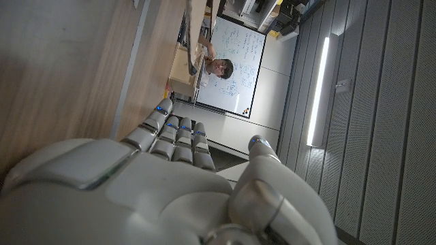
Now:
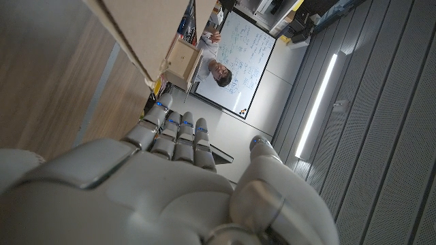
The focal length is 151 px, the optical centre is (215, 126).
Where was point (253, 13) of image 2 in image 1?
[239, 15]
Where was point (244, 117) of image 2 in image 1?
[247, 116]
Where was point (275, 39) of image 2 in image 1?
[265, 35]
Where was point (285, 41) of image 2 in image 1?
[274, 35]
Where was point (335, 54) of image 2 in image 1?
[327, 37]
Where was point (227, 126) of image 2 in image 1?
[233, 128]
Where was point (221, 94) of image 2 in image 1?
[221, 99]
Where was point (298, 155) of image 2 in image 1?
[309, 143]
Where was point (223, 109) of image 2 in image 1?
[225, 112]
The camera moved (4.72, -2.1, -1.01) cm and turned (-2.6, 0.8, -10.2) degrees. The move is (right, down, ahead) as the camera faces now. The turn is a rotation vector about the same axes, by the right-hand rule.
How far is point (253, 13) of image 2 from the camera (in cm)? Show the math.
Match in image 1: (239, 15)
Lens distortion: small, but non-square pixels can throw off triangulation
Depth by eye ≈ 213.4 cm
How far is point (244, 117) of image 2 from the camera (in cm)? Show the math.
Match in image 1: (247, 116)
Lens distortion: small
Without the rotation = (247, 116) rotated by (2.6, -0.8, 10.2) degrees = (247, 115)
Disparity in x = 247 - 244 = 3 px, too small to triangulate
Depth by eye ≈ 211.9 cm
